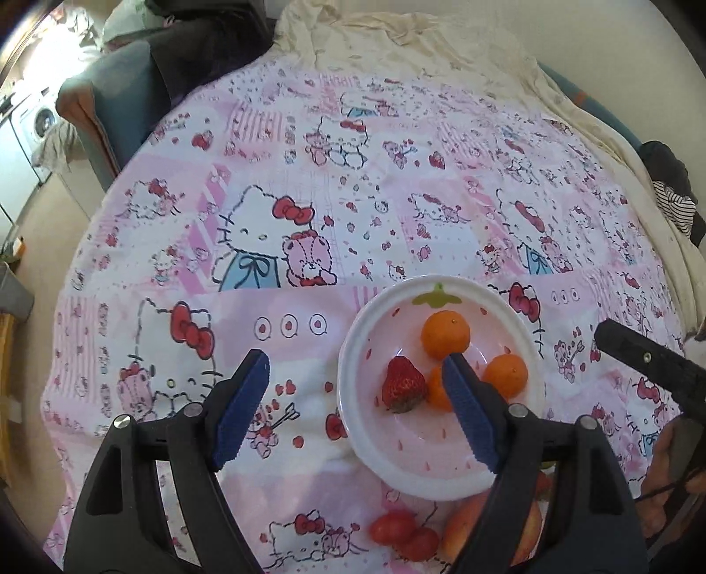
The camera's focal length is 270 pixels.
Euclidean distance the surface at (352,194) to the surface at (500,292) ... 19 centimetres
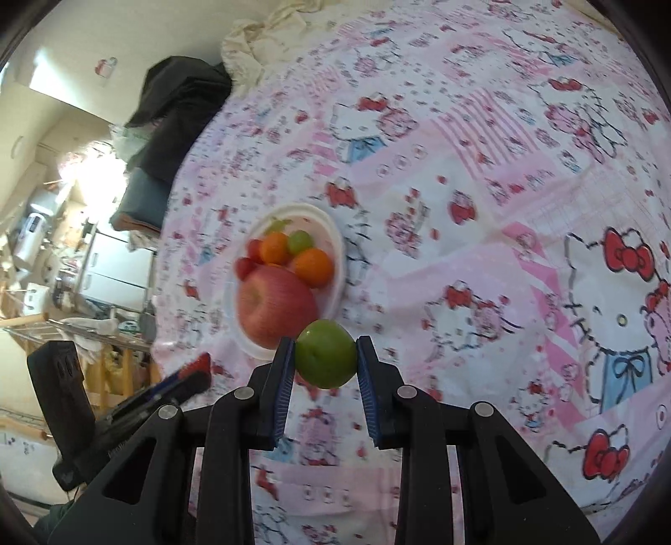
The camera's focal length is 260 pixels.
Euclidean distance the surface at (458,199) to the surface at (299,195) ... 21 centimetres
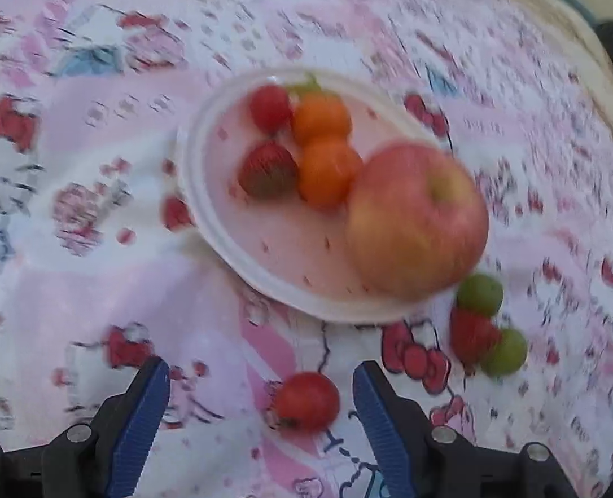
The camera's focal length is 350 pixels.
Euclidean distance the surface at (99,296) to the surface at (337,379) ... 13 centimetres
